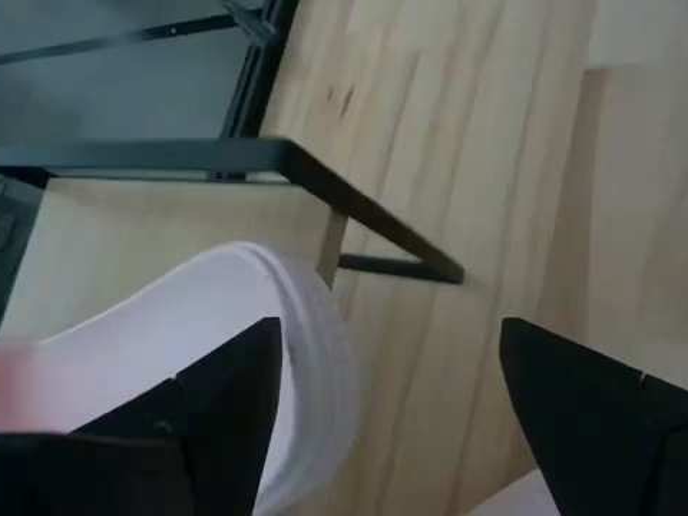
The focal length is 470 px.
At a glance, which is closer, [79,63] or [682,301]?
[682,301]

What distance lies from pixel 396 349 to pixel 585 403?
0.21 metres

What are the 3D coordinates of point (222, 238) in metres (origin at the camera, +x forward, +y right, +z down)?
(0.182, -0.047, -0.008)

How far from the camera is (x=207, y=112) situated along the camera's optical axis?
1839 mm

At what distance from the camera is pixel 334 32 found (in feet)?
1.25

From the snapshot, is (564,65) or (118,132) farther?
(118,132)

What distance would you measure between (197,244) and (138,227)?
4.3 cm

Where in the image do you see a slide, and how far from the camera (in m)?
(178, 351), 0.154 m

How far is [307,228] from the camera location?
0.532 ft

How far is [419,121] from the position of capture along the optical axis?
1.052 ft

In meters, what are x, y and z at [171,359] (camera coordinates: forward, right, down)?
(0.156, -0.058, 0.034)

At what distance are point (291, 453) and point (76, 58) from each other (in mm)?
3023

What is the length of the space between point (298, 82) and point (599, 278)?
275 millimetres

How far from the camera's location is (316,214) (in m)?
0.16

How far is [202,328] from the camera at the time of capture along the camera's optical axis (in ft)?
0.49

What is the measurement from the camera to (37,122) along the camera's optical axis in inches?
99.47

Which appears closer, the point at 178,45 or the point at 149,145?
the point at 149,145

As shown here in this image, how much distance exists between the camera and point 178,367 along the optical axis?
154mm
